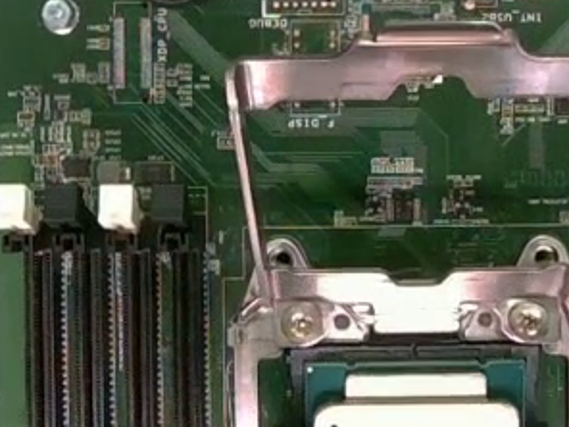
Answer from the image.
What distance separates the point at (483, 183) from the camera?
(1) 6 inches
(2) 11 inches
1
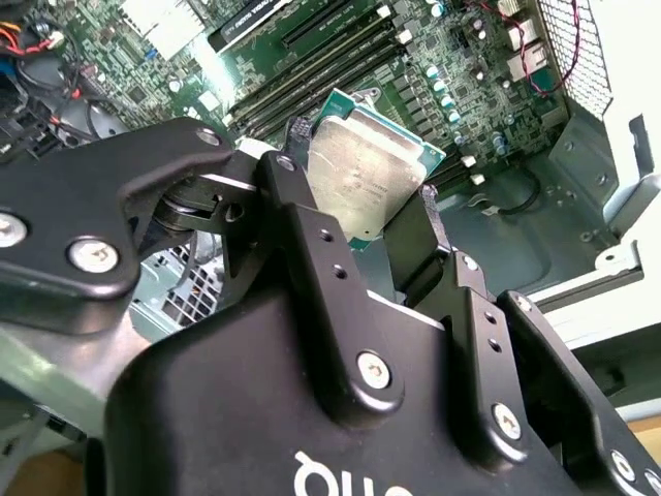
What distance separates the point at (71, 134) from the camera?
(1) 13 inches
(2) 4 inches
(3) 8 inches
1
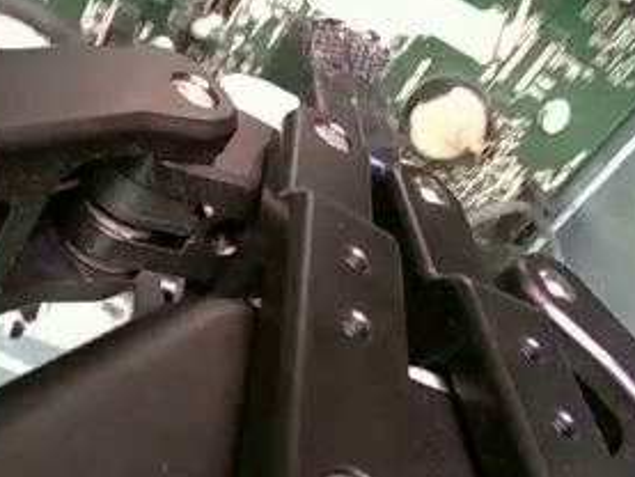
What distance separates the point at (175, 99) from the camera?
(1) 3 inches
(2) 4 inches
2
